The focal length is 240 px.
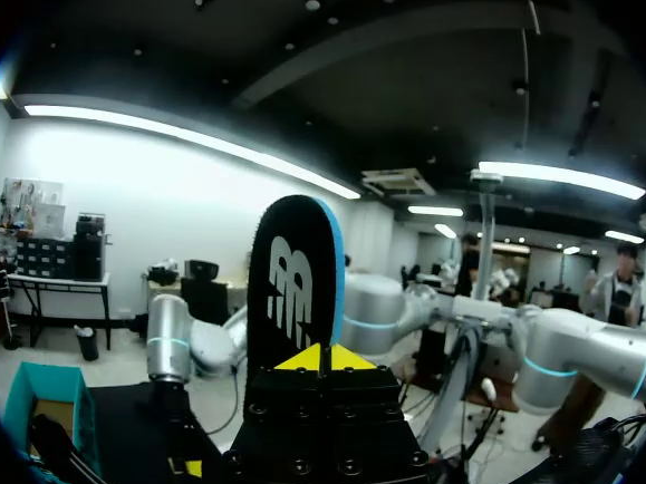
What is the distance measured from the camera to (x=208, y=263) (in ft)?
5.906

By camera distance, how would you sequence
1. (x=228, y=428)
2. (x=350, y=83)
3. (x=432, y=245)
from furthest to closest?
(x=432, y=245) → (x=350, y=83) → (x=228, y=428)

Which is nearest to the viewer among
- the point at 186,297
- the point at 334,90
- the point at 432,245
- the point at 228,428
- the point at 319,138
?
the point at 228,428

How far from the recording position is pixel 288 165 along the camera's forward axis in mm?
3279

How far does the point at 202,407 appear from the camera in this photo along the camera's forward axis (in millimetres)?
1325

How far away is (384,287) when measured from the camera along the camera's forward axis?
0.458 m

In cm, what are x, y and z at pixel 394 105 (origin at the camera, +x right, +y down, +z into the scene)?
(92.8, -183.2, 265.4)

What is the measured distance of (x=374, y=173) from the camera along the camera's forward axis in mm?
3558

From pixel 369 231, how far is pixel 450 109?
3240 millimetres

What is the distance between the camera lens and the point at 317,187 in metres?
4.503

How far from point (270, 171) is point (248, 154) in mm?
848

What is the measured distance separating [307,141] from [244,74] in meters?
1.677

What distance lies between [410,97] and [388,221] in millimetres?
3489

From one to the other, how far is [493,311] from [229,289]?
2.587 meters

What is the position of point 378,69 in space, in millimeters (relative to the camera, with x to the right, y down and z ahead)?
(599, -1935, 2058)

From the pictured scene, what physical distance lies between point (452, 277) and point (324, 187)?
2.907 m

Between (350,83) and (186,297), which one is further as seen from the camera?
(350,83)

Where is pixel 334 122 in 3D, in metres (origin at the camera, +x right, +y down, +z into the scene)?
(0.165, -1.904, 3.390)

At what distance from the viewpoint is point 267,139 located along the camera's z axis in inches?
124.42

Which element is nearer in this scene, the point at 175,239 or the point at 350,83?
the point at 350,83

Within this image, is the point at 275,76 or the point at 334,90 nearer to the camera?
the point at 275,76

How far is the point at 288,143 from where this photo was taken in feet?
11.302

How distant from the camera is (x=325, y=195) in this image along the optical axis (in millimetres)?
4703
